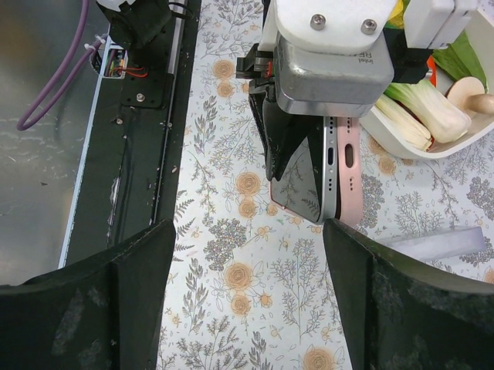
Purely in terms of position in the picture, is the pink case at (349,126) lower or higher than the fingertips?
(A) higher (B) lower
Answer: (A)
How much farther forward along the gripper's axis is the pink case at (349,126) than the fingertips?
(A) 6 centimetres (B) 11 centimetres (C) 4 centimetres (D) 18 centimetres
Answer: (C)
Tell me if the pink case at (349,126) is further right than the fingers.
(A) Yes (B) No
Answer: (A)
